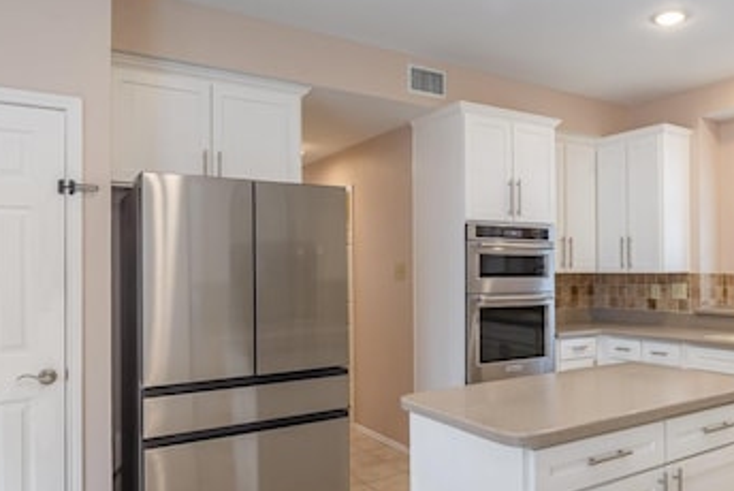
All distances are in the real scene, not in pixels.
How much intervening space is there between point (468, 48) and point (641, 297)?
2451 mm

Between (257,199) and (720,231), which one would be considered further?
(720,231)

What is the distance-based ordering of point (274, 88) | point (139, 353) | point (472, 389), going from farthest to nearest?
point (274, 88) → point (139, 353) → point (472, 389)

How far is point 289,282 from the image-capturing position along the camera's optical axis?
313cm

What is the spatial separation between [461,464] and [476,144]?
248 cm

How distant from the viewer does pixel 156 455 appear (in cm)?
287

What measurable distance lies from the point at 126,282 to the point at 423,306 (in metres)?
1.86

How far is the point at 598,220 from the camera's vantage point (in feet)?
15.5

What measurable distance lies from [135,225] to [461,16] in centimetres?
193

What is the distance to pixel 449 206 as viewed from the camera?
402cm

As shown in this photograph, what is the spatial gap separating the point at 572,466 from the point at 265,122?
8.38 feet

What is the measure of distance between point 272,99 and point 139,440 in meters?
1.86

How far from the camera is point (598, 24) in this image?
335 centimetres

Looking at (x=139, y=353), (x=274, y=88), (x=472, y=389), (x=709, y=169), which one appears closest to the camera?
(x=472, y=389)

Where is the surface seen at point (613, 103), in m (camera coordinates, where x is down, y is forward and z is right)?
(-1.18, 4.95, 2.05)

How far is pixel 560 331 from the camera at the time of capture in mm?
4264

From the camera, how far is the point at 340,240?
324 centimetres

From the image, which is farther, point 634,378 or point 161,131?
point 161,131

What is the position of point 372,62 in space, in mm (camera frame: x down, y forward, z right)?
(-1099, 3869, 59)

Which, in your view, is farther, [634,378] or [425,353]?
[425,353]

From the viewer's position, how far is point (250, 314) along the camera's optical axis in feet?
9.97

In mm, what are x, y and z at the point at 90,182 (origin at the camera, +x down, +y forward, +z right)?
(-263, 2944, -1141)

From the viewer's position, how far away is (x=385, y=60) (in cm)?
391
